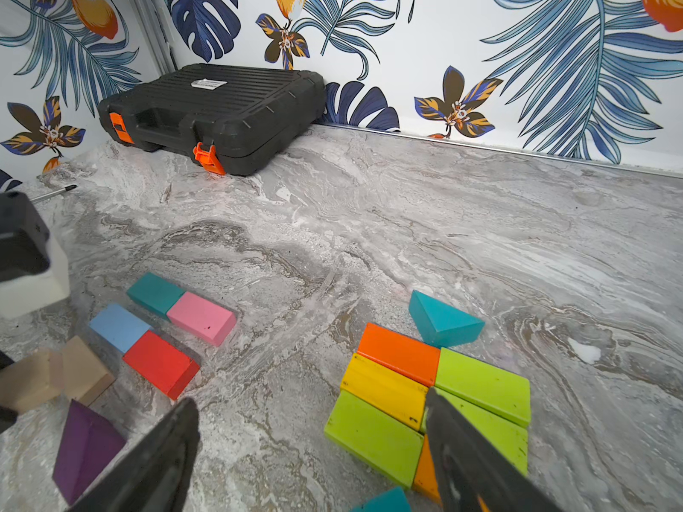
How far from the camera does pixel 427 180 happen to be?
434 mm

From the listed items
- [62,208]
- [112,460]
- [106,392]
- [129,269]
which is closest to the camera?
[112,460]

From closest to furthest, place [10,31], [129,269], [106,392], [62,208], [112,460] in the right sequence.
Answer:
[112,460] < [106,392] < [129,269] < [62,208] < [10,31]

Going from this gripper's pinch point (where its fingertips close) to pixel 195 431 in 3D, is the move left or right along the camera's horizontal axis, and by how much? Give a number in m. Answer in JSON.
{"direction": "left", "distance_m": 0.039}

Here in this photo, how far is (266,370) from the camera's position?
0.240 m

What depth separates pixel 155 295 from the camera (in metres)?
0.273

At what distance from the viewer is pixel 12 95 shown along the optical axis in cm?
45.5

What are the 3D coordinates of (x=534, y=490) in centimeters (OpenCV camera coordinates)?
(3.9, 4.5, 6.4)

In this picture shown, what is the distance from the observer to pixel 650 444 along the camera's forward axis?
21.3cm

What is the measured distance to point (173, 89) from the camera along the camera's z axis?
53.0 centimetres

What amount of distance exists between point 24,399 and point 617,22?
0.677 m

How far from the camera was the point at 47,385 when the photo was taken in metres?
0.162

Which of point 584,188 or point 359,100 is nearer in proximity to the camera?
point 584,188

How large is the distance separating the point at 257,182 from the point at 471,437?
1.396 feet

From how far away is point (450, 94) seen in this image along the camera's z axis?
0.509 meters

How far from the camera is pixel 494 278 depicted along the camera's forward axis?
30.7 cm

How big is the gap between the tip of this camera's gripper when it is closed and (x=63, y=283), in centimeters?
14.8

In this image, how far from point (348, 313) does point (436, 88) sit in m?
0.429

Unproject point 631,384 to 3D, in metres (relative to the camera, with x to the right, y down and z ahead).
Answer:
(0.216, 0.089, 0.239)

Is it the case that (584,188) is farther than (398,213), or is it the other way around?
(584,188)

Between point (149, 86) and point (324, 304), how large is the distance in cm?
60.2

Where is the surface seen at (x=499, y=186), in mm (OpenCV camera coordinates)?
(217, -91, 420)

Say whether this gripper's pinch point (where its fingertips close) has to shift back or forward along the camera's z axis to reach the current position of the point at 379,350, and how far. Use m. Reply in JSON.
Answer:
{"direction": "forward", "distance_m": 0.141}

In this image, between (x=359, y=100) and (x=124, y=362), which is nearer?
(x=124, y=362)

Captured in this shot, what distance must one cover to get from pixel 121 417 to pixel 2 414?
0.075 metres

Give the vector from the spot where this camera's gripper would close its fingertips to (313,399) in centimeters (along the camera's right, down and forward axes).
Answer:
(-1.5, 5.6, 13.0)

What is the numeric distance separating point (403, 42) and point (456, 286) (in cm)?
41.2
